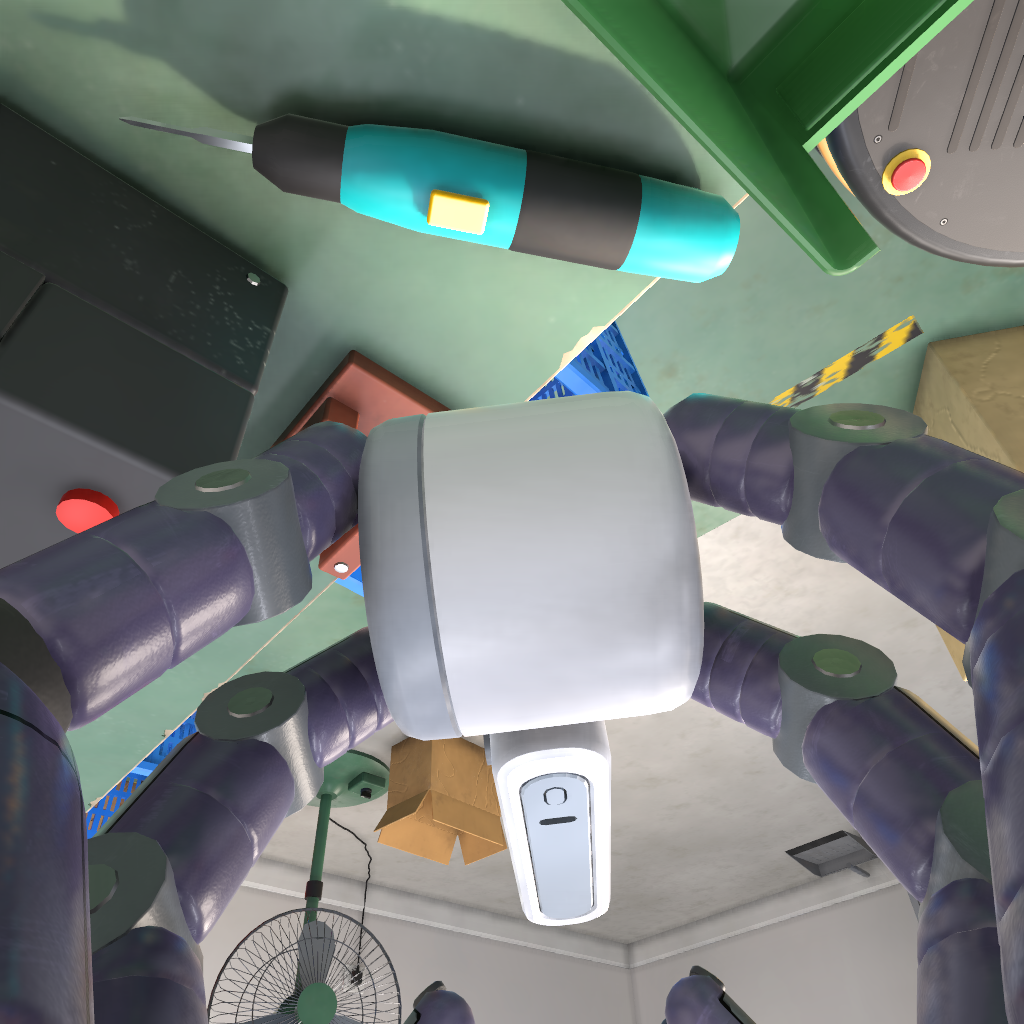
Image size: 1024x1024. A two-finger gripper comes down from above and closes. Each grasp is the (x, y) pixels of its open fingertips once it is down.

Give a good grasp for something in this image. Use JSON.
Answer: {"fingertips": [[436, 241], [458, 93]]}

